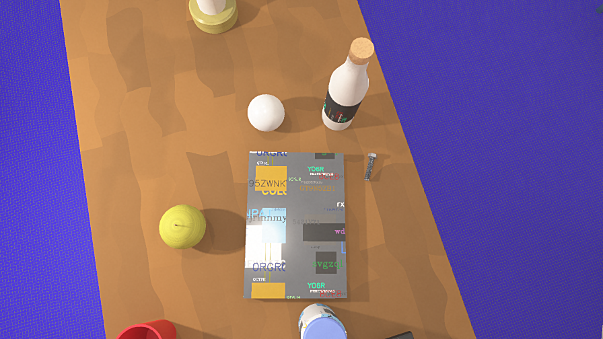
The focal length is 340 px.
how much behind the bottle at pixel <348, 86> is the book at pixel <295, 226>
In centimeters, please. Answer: 9.0
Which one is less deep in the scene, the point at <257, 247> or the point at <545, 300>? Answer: point at <257, 247>
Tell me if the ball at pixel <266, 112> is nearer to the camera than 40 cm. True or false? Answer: false
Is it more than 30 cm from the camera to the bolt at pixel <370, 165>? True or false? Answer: true
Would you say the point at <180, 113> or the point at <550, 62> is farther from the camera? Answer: point at <550, 62>
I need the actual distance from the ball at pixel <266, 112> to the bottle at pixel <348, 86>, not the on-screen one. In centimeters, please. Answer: 15.9
